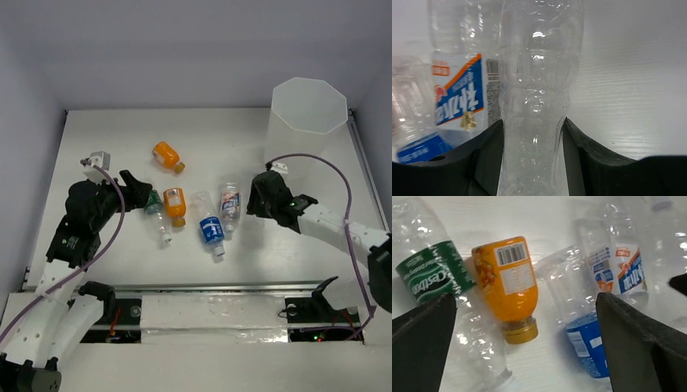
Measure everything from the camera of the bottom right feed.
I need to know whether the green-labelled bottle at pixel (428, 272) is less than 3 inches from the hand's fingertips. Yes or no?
no
